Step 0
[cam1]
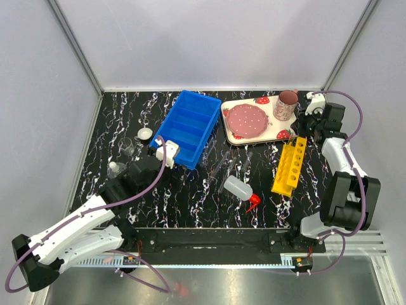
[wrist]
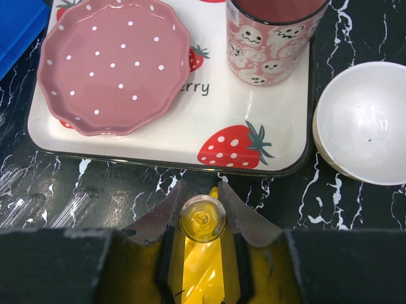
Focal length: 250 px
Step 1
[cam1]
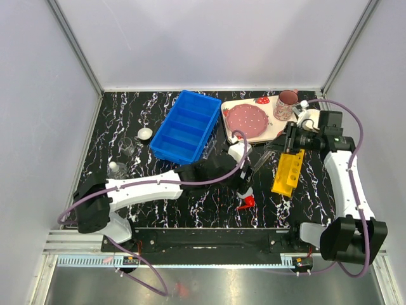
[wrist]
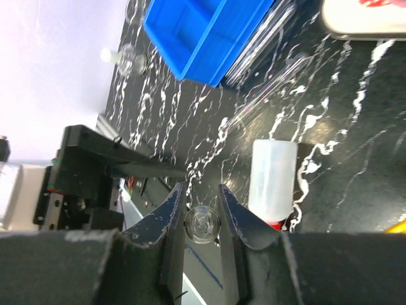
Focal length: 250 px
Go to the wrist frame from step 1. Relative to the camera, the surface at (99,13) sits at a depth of 73.3 centimetres.
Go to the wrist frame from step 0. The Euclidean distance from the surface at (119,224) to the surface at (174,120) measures 14.2 centimetres.
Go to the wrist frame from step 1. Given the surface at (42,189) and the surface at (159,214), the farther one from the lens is the surface at (42,189).
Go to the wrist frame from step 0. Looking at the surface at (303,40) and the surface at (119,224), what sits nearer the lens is the surface at (303,40).
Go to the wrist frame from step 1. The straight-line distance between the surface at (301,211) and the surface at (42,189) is 30.5 centimetres.
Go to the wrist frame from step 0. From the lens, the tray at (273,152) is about 28.9 centimetres away.
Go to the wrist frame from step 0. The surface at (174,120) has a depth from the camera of 30.8 centimetres.
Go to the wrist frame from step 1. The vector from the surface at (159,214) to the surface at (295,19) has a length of 36.6 centimetres.
